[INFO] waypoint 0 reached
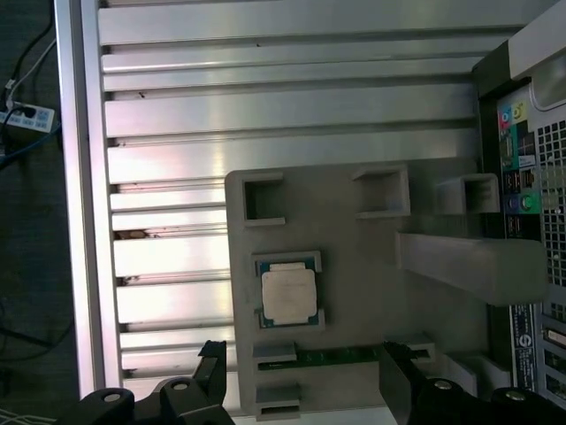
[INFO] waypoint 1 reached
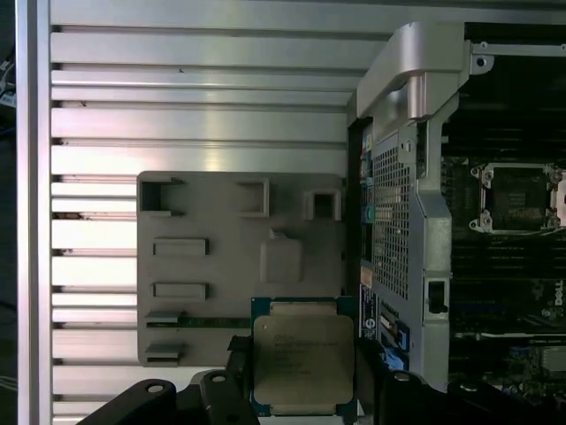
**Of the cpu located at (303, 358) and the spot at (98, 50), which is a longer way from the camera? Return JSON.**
{"value": "spot at (98, 50)"}

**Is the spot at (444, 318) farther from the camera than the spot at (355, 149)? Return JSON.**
{"value": false}

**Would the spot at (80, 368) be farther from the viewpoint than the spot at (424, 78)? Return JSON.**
{"value": true}

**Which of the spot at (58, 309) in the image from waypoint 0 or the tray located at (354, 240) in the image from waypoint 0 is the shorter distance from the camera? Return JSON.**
{"value": "tray located at (354, 240) in the image from waypoint 0"}

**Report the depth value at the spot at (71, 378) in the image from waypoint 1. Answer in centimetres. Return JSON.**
{"value_cm": 37.5}

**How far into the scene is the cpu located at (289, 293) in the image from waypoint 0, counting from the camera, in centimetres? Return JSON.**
{"value_cm": 28.0}

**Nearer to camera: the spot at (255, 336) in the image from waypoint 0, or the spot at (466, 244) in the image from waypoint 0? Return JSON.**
{"value": "spot at (466, 244) in the image from waypoint 0"}

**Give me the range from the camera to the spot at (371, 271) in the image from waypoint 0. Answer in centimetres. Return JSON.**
{"value_cm": 29.7}

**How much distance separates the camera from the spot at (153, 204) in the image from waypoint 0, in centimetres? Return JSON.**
{"value_cm": 29.9}

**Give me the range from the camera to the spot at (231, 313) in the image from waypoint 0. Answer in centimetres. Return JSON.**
{"value_cm": 29.9}

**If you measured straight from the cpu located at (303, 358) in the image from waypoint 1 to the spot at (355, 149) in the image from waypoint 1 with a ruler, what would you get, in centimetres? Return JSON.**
{"value_cm": 25.8}

